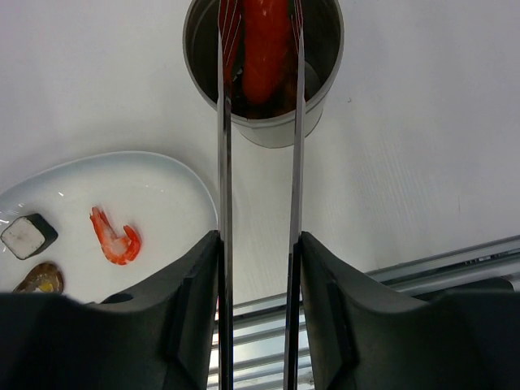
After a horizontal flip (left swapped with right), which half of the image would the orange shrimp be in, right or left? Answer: Right.
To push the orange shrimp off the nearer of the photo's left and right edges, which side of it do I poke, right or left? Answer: Right.
